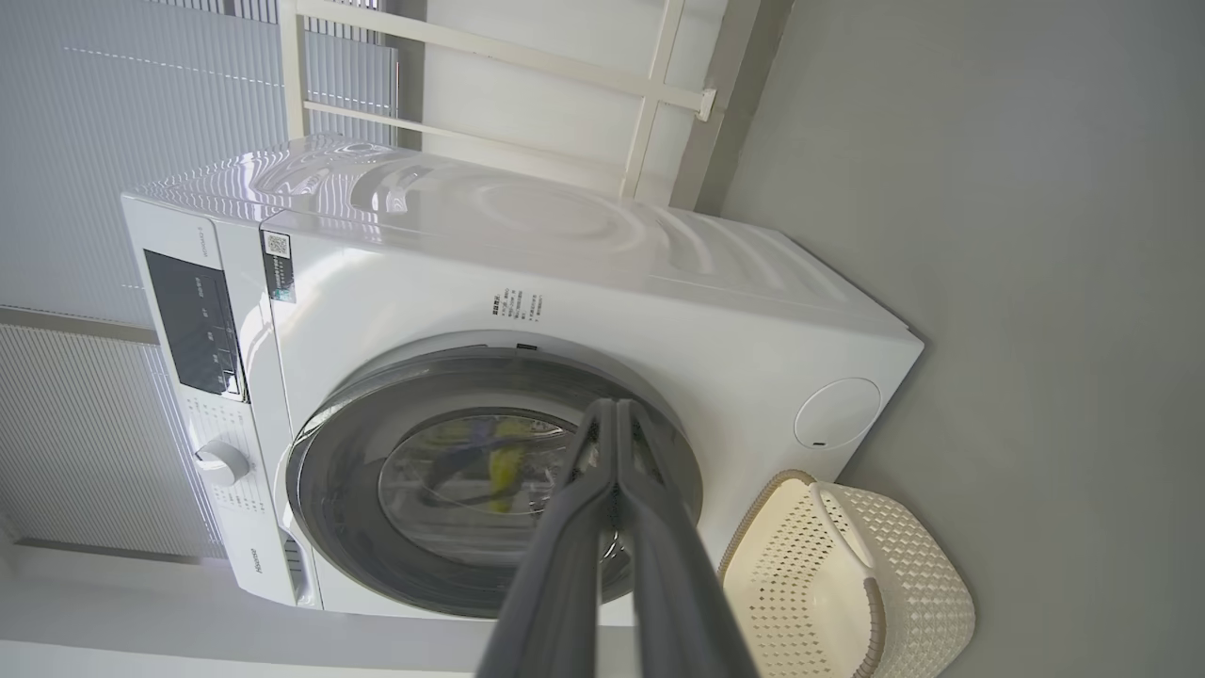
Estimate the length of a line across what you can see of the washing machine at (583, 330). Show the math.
Physical size ≈ 80.9 cm
Endpoints: (187, 430), (830, 269)
Apparent size = sqrt((830 - 187)^2 + (430 - 269)^2) = 663 px
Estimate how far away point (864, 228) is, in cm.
64.4
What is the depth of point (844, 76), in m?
0.741
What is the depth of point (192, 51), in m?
0.983
